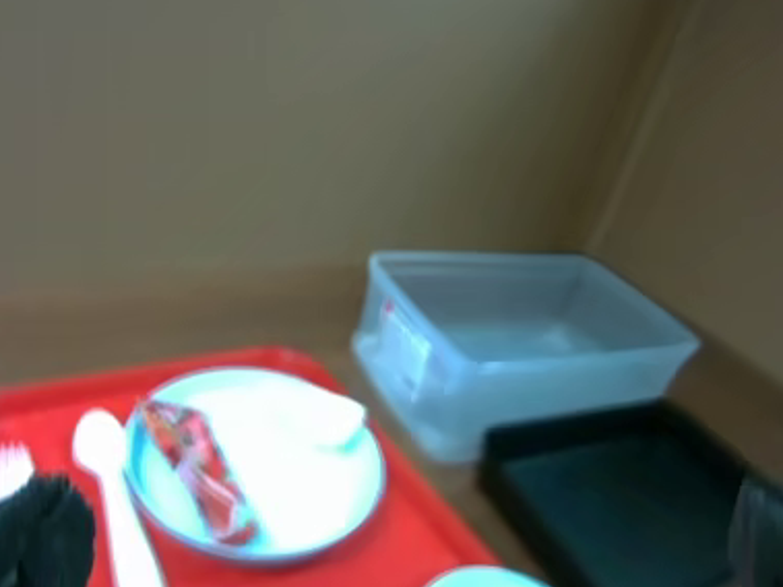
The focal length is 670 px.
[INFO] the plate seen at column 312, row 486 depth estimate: 49 cm.
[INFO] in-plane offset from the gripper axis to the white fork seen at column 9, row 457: Left by 26 cm and down by 23 cm.
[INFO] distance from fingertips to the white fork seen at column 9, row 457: 43 cm.
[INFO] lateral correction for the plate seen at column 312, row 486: Left.
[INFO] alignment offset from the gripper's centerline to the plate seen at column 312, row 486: Left by 7 cm and down by 28 cm.
